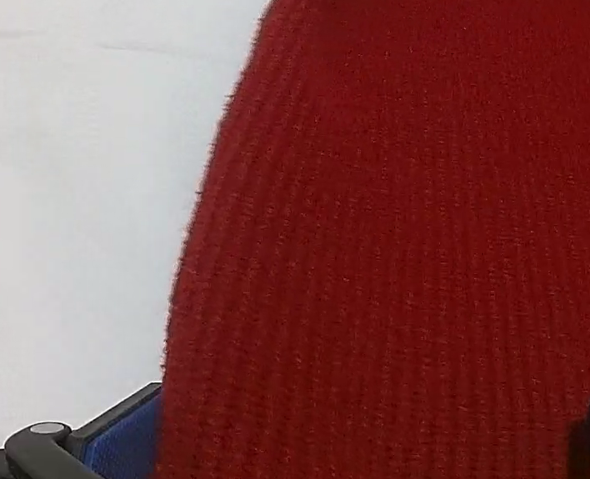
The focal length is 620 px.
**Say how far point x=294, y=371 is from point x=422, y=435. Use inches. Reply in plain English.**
The straight-line distance between point x=294, y=371 and point x=422, y=435 is 1.4 in.

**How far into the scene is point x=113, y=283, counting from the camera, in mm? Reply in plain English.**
From the lens, point x=113, y=283 is about 187 mm away.

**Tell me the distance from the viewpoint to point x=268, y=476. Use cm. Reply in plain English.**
The range from the camera to point x=268, y=476 is 13.2 cm.

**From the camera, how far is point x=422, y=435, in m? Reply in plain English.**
Looking through the camera, point x=422, y=435 is about 0.147 m away.

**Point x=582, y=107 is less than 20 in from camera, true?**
yes

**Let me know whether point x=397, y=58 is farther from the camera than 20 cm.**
yes

